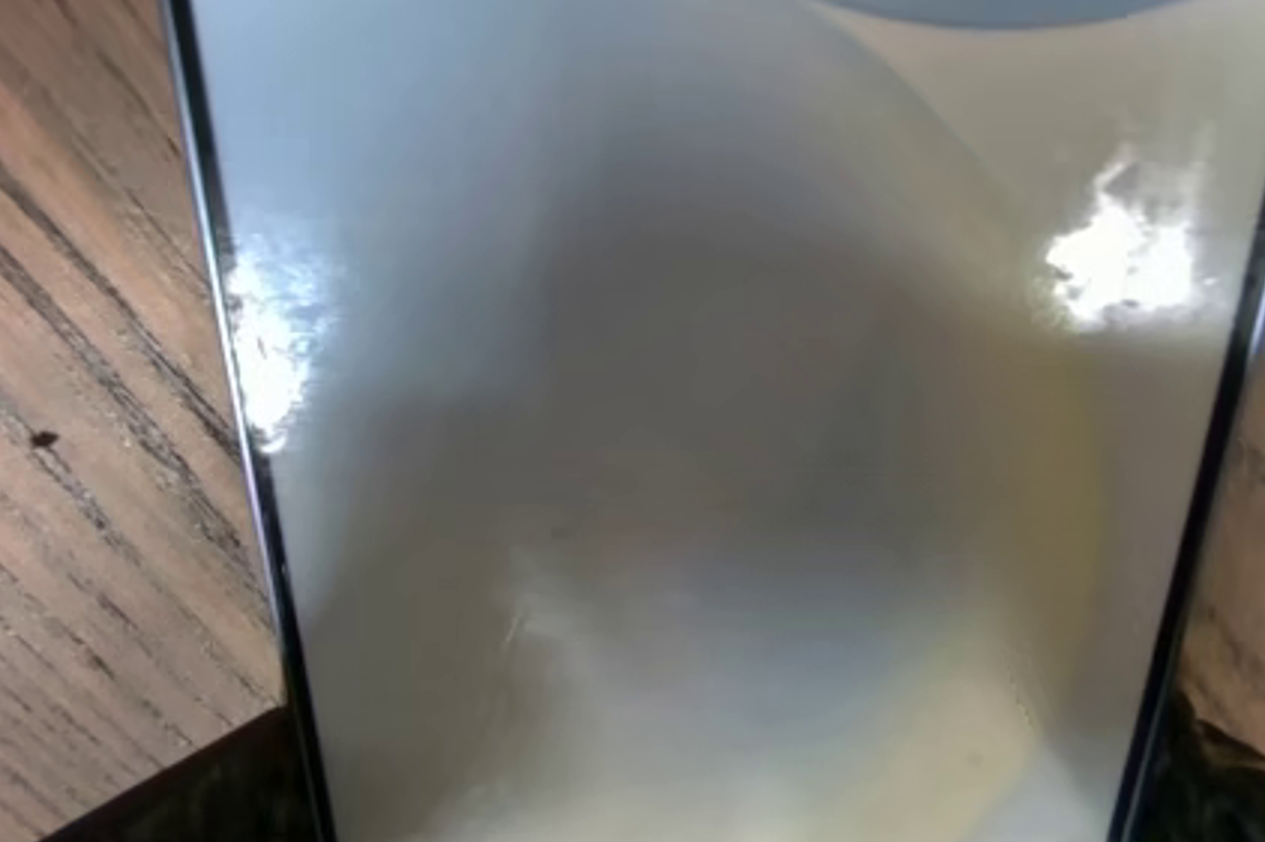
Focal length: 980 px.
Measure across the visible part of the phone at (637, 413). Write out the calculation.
Physical span: about 7.9 cm
Edges: (241, 413), (1233, 413)
Span in the image = 1233 - 241 = 992 px
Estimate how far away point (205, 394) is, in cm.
8.2
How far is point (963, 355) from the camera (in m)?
0.07
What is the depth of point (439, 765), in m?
0.09
